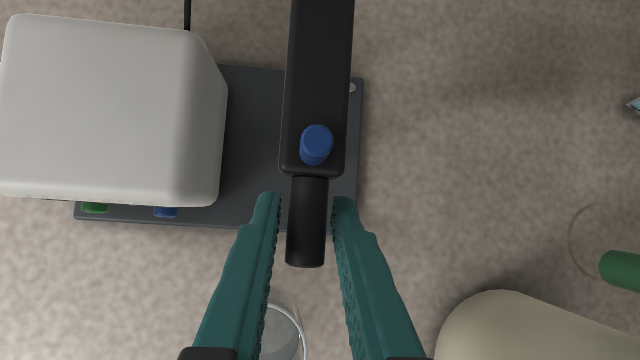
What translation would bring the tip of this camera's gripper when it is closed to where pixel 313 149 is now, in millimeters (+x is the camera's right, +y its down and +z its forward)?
(5, -26, -57)

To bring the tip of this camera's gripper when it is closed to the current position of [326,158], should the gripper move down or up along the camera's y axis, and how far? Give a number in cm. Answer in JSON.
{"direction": "up", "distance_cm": 2.5}

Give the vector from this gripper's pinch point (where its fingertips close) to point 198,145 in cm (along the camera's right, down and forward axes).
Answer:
(-7.6, -3.9, 4.7)

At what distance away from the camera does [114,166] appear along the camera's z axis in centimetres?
19.3

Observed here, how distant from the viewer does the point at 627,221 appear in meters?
0.34

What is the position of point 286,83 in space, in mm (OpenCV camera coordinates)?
(-15, -43, 139)

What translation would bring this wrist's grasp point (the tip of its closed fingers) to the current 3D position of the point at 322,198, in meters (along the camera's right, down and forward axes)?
(0.009, -0.007, -0.030)

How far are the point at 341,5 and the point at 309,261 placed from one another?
0.12 meters

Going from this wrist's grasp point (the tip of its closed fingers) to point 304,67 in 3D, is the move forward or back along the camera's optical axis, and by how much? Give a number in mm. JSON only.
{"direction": "back", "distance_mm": 29}

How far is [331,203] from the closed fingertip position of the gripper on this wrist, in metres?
0.14

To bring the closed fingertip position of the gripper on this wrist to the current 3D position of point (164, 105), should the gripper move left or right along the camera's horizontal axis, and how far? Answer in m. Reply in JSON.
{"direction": "left", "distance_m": 0.091}

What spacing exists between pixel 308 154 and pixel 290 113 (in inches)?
1.31

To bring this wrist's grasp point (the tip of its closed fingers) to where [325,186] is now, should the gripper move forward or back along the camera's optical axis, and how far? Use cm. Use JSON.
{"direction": "back", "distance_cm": 2.8}

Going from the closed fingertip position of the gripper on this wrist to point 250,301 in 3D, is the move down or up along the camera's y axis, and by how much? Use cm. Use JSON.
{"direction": "down", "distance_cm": 1.9}

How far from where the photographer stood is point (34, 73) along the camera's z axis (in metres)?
0.19

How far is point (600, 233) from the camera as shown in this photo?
0.33m

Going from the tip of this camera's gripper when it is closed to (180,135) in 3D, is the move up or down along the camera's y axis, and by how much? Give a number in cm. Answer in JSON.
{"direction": "up", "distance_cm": 4.4}

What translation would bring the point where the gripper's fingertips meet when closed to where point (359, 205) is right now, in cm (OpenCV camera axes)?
(4.7, 1.1, 14.7)

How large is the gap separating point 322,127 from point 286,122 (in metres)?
0.03

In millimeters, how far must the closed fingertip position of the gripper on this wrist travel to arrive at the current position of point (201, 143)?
102
